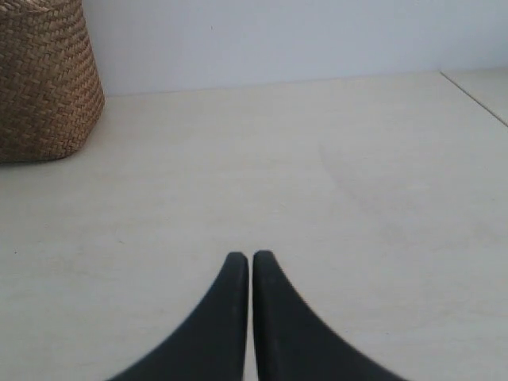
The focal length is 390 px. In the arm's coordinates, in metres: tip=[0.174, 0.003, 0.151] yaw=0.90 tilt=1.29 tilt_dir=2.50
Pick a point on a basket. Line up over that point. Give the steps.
Basket: pixel (51, 95)
Spot straight below the gripper: below the image
Gap right in the image ≈ -0.237 m
Gap up in the image ≈ 0.345 m
Image right, in the arm's axes = (cos(yaw), sin(yaw)) = (cos(0.90), sin(0.90)) = (0.622, 0.783)
Image up, in the arm's axes = (-sin(yaw), cos(yaw)) = (-0.783, 0.622)
Move = gap right × image right + gap up × image up = -0.237 × (0.622, 0.783) + 0.345 × (-0.783, 0.622) = (-0.418, 0.029) m
New position = tip + move = (0.174, 0.003) + (-0.418, 0.029) = (-0.244, 0.032) m
Length of the move = √((-0.418)² + 0.029²) = 0.419 m
Already lined up (within 0.02 m)? 0.419 ≥ 0.02, so no
